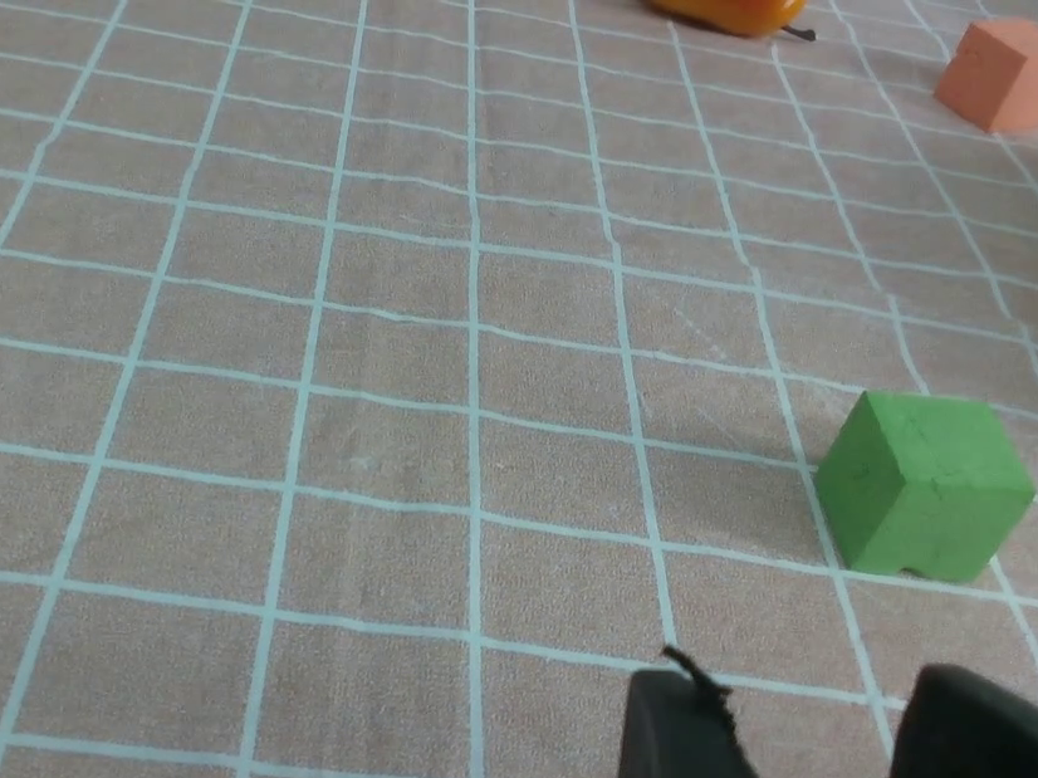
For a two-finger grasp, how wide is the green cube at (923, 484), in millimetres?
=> Around 57 mm across.
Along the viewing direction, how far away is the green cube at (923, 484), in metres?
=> The depth is 0.291 m.
